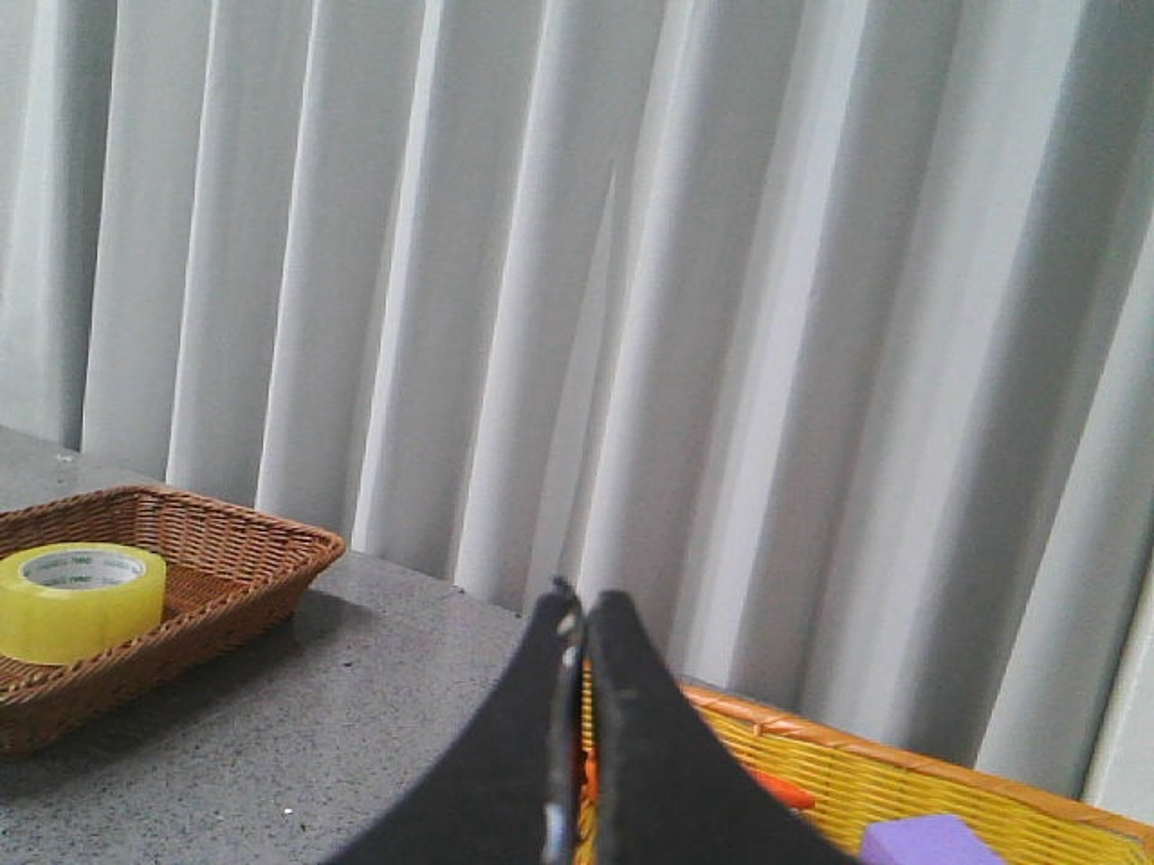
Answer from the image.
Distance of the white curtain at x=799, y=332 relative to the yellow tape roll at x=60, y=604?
57.8 centimetres
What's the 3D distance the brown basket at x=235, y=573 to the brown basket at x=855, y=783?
52.8 centimetres
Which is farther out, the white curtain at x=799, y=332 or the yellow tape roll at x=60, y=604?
The white curtain
